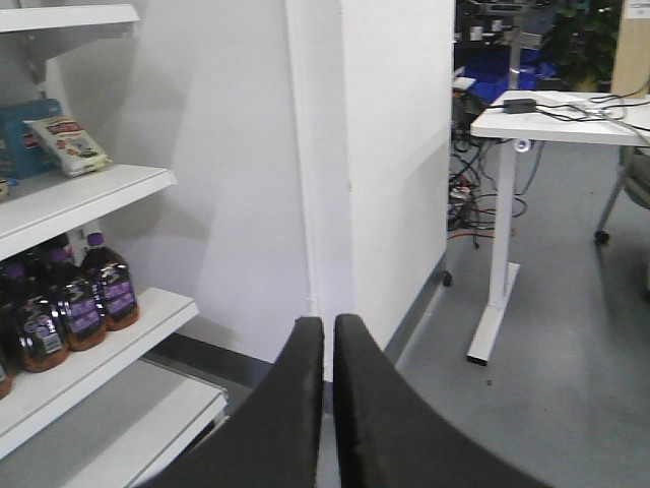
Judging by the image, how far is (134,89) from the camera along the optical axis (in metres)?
1.252

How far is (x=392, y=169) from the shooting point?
1339 mm

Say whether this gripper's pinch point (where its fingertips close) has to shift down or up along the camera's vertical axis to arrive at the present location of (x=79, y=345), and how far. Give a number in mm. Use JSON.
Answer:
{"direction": "down", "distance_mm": 200}

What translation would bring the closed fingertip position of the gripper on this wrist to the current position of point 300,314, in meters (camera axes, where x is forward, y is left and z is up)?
(1.176, 0.065, -0.194)

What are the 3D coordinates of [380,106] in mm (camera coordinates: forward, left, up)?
(1198, -130, 289)

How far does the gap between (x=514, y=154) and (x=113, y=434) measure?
134.6 centimetres

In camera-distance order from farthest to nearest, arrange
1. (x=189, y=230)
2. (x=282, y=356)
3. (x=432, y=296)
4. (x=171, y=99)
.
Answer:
(x=432, y=296) → (x=189, y=230) → (x=171, y=99) → (x=282, y=356)

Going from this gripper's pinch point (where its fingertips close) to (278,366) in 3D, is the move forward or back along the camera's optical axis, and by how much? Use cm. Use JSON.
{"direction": "back", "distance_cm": 2.8}

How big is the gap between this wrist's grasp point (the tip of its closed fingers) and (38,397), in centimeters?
95.1

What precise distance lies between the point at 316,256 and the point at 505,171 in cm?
76.6

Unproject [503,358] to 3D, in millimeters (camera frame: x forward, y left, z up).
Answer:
(1608, -563, -414)

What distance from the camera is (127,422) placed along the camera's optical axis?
116.1 centimetres

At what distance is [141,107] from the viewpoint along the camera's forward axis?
4.147 feet

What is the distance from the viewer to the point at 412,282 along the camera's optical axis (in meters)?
1.654

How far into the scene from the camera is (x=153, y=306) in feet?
3.758

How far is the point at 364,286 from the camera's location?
4.134 feet

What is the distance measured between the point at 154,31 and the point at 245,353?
0.872 m

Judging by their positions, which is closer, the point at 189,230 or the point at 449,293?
the point at 189,230

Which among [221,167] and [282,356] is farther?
[221,167]

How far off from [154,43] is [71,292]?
1.928ft

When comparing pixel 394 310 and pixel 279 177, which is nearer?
pixel 279 177

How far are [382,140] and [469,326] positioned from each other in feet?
2.795

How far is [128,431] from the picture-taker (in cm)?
113.5

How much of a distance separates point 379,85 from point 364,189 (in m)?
0.244

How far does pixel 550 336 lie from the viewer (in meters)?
1.705

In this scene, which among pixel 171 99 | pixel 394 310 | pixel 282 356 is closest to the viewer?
pixel 282 356

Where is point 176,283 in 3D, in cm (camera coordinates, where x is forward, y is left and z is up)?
(145.2, 42.9, -15.9)
